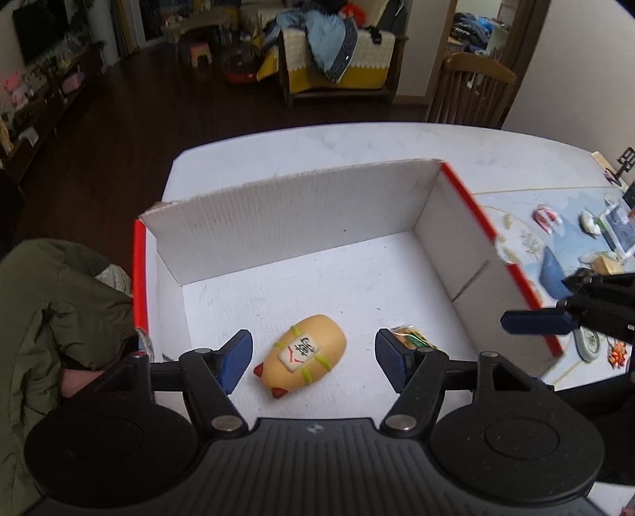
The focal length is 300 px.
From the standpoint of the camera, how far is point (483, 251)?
9.07 inches

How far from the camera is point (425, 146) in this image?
0.448 metres

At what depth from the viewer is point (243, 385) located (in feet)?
0.794

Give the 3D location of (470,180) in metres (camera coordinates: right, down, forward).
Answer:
(0.246, -0.135, 0.413)

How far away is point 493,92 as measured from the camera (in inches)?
39.00

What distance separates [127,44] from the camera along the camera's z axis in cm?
261.6

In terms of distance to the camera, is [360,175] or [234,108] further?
[234,108]

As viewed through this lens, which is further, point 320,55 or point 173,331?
point 320,55

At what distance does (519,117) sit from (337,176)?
129.7 cm

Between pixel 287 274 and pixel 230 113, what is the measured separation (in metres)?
1.839

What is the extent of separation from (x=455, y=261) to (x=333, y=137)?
279 millimetres

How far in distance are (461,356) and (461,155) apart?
0.352 meters

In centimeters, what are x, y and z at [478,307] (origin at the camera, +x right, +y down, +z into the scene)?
(15.7, 4.0, 25.4)

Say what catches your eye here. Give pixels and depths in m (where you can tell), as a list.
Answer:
- wooden chair [472, 91]
- green jacket [44, 314]
- orange toy [304, 353]: 0.213 m
- white cardboard box [294, 222]: 0.271 m

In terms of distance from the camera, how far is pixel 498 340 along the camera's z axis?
0.755ft

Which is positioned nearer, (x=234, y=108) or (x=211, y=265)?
(x=211, y=265)

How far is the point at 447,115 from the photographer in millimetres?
1056

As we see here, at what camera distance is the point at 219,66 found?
2.255 metres
